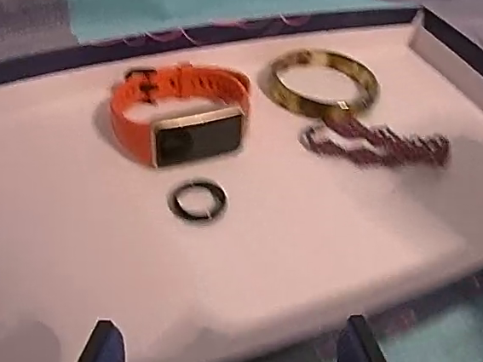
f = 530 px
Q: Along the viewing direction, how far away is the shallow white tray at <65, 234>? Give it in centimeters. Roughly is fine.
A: Around 20 cm.
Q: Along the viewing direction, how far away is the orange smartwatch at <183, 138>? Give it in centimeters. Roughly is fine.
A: Around 23 cm.
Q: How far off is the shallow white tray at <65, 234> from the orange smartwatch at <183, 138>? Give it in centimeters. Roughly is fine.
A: Looks like 7 cm.
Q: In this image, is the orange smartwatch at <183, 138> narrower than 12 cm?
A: Yes.
